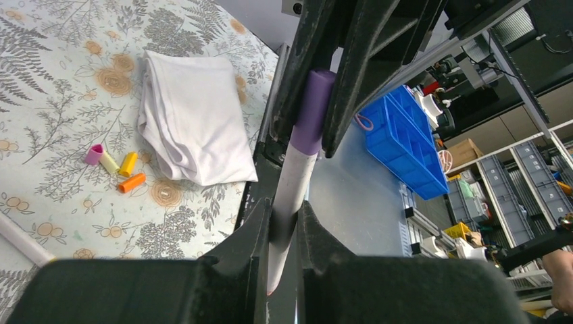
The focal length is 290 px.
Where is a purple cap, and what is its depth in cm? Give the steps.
Pixel: (305, 135)
Endpoints: (303, 153), (321, 69)
Size in the image = √((321 − 303)² + (153 − 69)²) = 86 px
True size ≈ 3.1 cm
Depth = focal length × true size / size in the image = 290 × 3.1 / 86 = 10.5 cm
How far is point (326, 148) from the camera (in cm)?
10.1
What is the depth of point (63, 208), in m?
0.293
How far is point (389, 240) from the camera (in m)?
0.706
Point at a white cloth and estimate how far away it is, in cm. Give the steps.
Pixel: (190, 121)
Endpoints: (138, 121), (241, 112)
Size in the image = √((241 − 138)² + (121 − 112)²) = 103 px
True size ≈ 16.4 cm
Depth = focal length × true size / size in the image = 290 × 16.4 / 103 = 46.2 cm
